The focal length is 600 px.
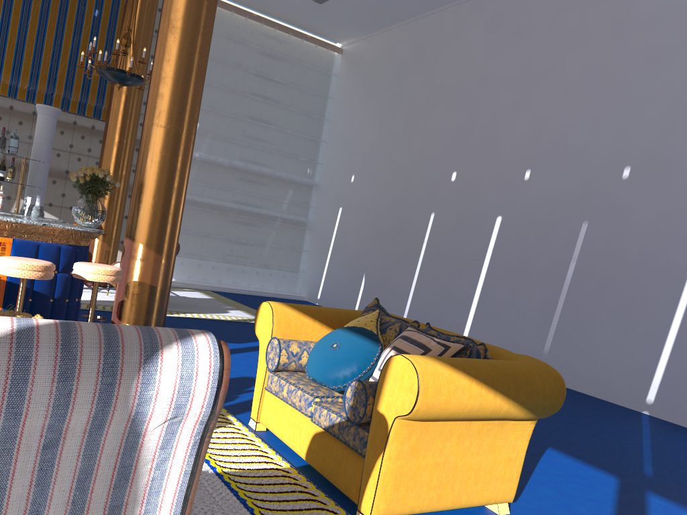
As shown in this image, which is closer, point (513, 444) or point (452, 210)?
point (513, 444)

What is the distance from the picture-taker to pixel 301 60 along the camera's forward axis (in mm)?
12955

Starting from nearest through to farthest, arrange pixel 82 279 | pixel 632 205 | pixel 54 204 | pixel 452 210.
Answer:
pixel 82 279 → pixel 632 205 → pixel 452 210 → pixel 54 204

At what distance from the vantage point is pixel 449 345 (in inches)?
124

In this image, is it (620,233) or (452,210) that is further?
(452,210)

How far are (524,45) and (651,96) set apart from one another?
2.42 m

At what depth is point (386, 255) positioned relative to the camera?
36.5 feet

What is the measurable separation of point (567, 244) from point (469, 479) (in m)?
5.53

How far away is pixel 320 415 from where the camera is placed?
124 inches

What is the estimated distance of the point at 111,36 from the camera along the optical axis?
10835 millimetres

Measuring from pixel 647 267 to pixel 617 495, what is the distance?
3849mm

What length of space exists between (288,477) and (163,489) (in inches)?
71.2

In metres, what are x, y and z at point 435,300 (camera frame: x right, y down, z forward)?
(1.31, 0.60, 9.82)

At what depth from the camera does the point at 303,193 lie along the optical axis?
1333 centimetres

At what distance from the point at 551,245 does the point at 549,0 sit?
3.63 metres

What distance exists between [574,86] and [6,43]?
9122 mm

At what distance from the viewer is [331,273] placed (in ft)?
41.5

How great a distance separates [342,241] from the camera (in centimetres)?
1243

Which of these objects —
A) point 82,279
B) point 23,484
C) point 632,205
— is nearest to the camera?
point 23,484

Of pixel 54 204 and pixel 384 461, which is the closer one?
pixel 384 461

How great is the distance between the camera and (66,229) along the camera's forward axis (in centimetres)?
504

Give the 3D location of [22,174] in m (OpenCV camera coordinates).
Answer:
(-3.29, -0.89, 5.87)

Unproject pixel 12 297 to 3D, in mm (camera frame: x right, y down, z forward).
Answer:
(-2792, 273, 4831)
